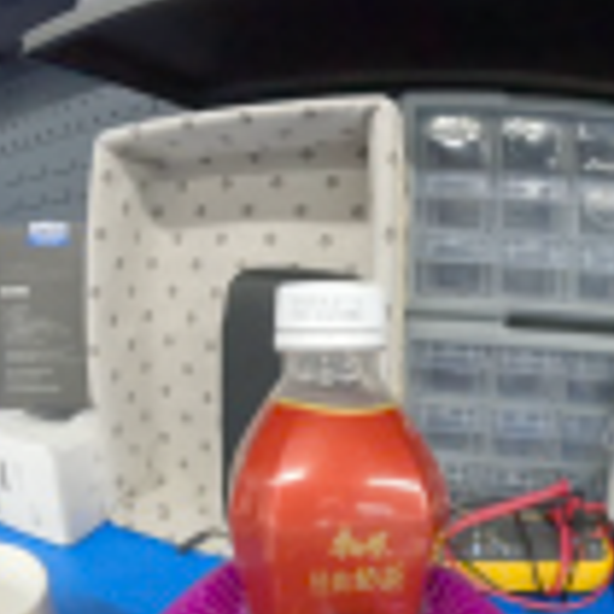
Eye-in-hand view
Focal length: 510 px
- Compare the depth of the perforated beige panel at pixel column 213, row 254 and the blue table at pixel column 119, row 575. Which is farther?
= perforated beige panel
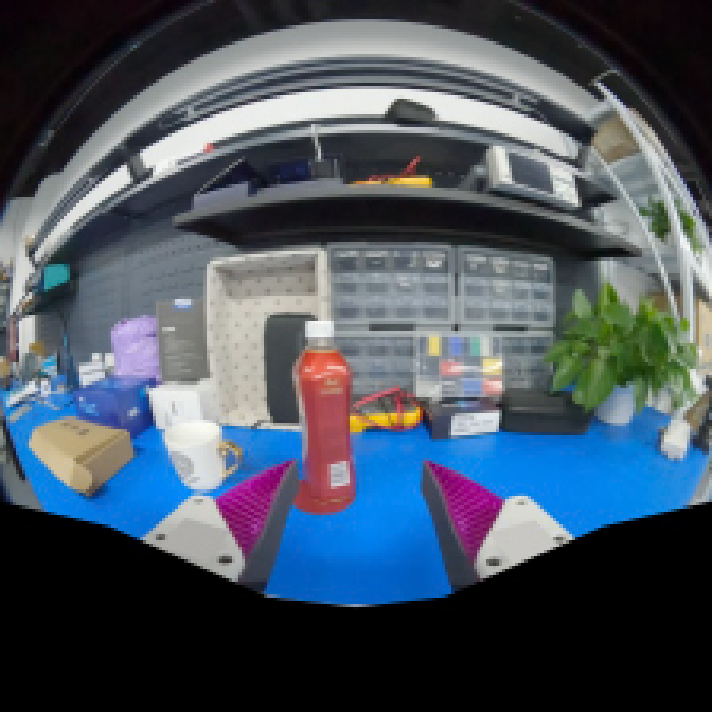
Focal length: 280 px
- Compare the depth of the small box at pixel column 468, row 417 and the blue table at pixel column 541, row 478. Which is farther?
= small box
